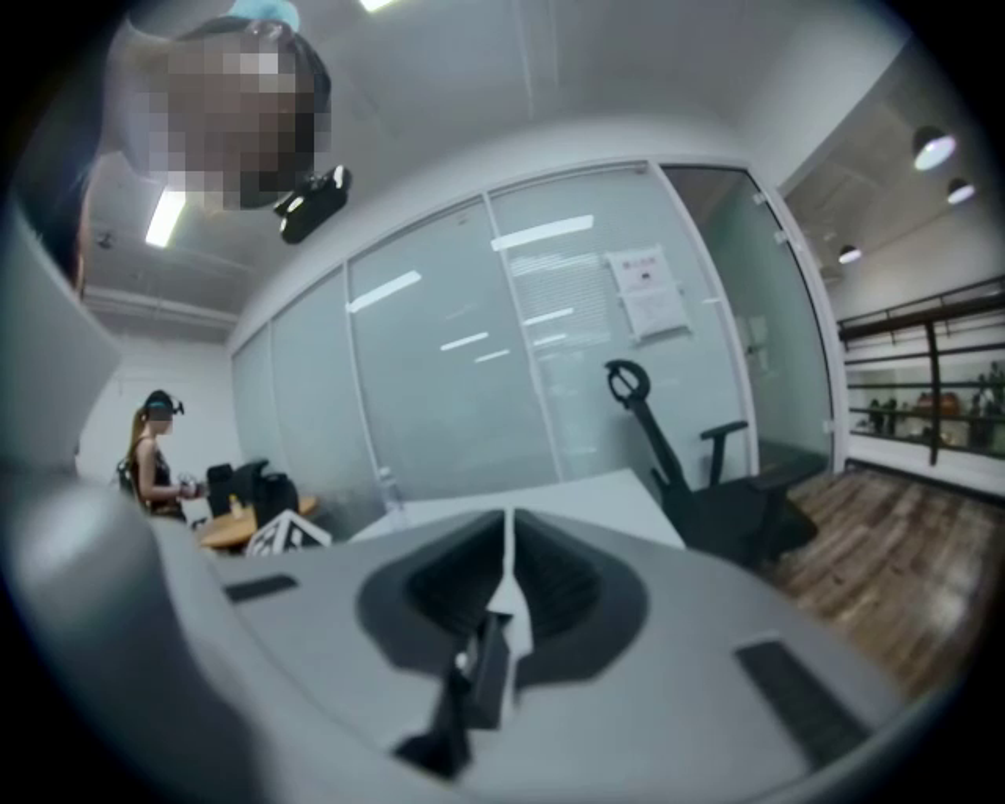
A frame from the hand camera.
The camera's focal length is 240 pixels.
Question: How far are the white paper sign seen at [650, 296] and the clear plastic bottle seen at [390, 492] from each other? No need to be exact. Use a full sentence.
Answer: As the crow flies, the white paper sign seen at [650, 296] to the clear plastic bottle seen at [390, 492] is 143cm.

